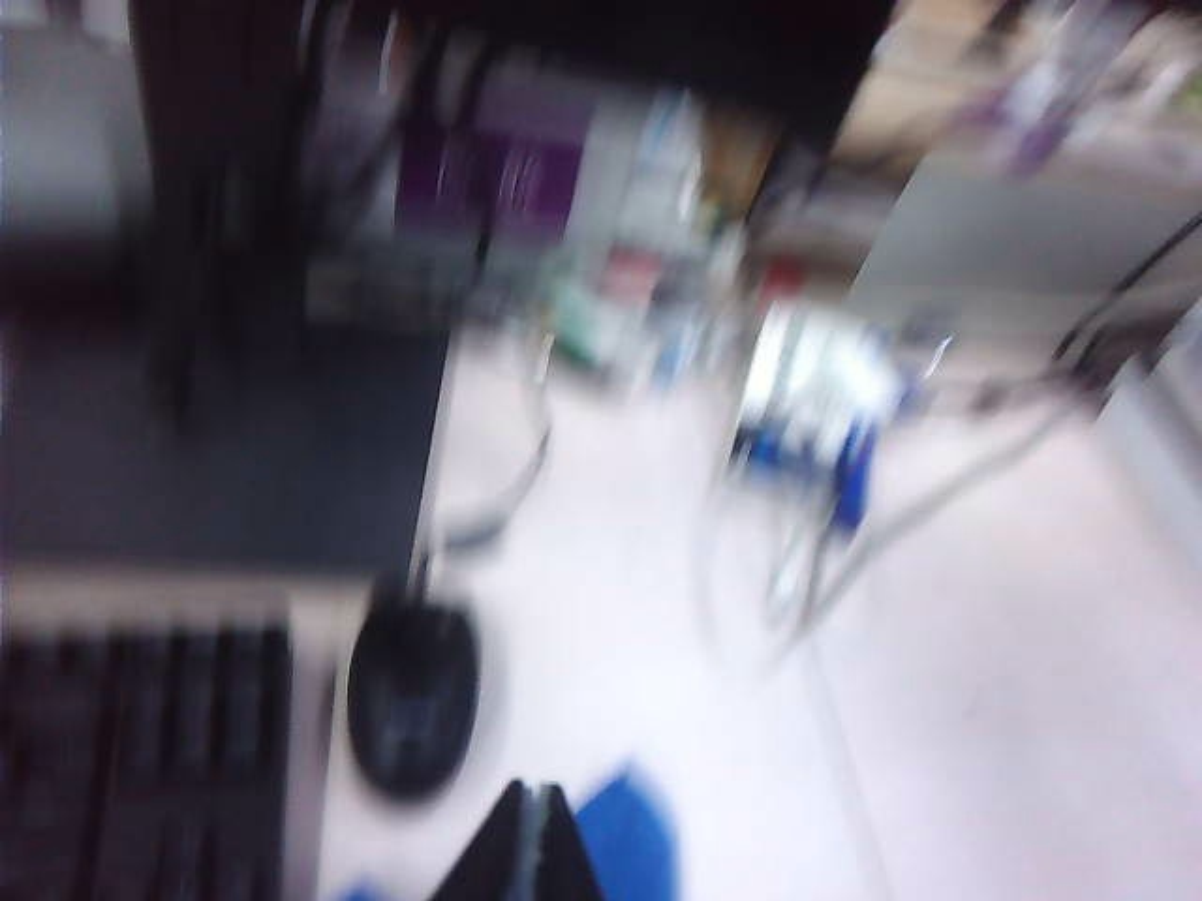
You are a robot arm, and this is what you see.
Prompt: Would the black keyboard at (x=143, y=742) have to move leftward in the picture to reach its centre?
a) no b) yes
Response: a)

Prompt: Cutting the print down the middle and keeping only the left piece, would you still have most of the black keyboard at (x=143, y=742)?
a) no b) yes
Response: b)

Prompt: If the robot kept only the left half of the image, would the black mouse still be visible?
a) no b) yes
Response: b)

